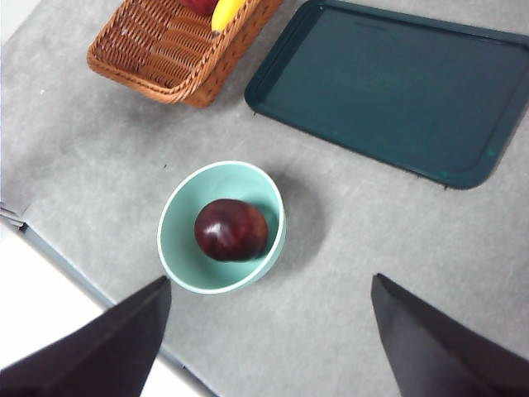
- lateral gap from the jaws to the dark tray at (397, 87): right 0.124 metres
- Image vertical correction to aim the gripper at the dark tray at (397, 87): up
- the dark tray at (397, 87) forward offset from the gripper tips along the tool axis: 0.279 metres
